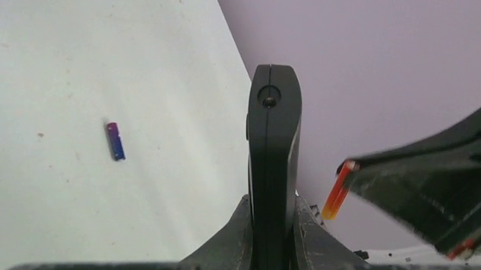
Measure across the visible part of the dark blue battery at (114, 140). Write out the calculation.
Real size ~ 4.4 cm
Edge pixels: (110, 122), (119, 160)
Size in the image = sqrt((119 - 110)**2 + (160 - 122)**2) = 39 px
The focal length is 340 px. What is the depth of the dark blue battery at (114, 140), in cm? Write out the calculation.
Distance from the camera = focal length * real size / size in the image = 340 * 4.4 / 39 = 38.4 cm
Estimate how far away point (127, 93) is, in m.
0.418
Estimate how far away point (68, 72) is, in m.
0.350
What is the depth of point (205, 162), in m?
0.518
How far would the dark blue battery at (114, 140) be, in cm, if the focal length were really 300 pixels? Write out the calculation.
Distance from the camera = focal length * real size / size in the image = 300 * 4.4 / 39 = 33.8 cm
